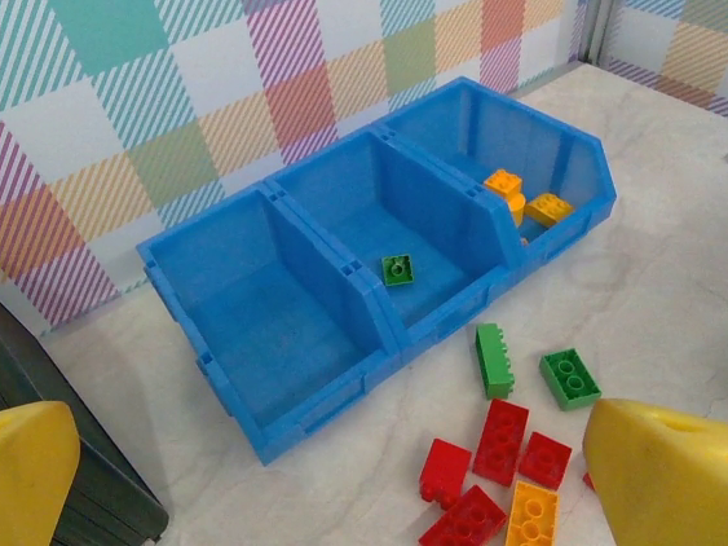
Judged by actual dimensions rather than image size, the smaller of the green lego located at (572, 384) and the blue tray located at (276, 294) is the green lego.
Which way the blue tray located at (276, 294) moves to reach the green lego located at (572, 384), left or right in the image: right.
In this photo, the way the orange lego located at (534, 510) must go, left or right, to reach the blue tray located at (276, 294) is left.
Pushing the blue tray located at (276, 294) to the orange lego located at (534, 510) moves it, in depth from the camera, closer
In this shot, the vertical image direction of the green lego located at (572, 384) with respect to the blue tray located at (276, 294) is down.
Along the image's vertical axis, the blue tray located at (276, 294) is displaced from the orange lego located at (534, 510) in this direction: up.
